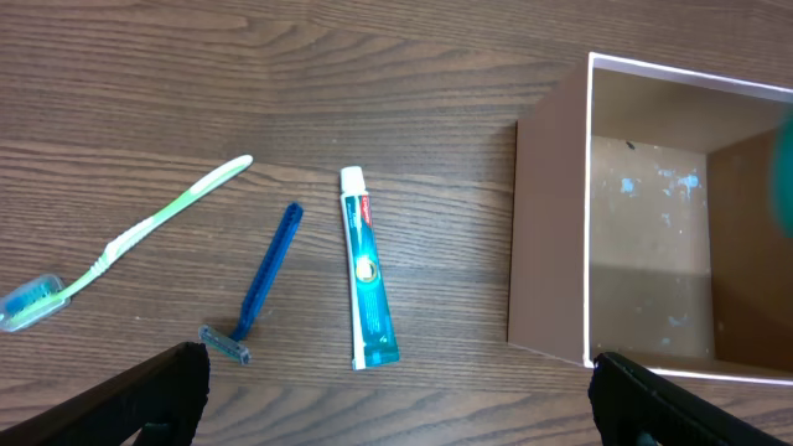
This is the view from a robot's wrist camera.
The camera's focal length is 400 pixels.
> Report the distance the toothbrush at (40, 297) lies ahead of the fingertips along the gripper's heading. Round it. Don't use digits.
Fourteen centimetres
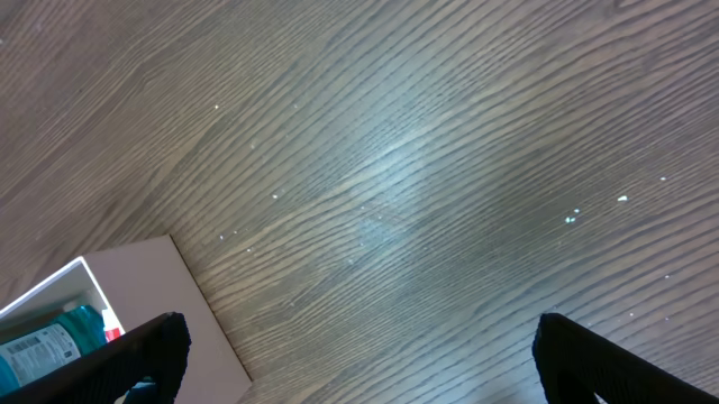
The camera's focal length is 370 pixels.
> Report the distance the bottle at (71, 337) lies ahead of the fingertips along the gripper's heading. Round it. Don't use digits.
Twenty-two centimetres
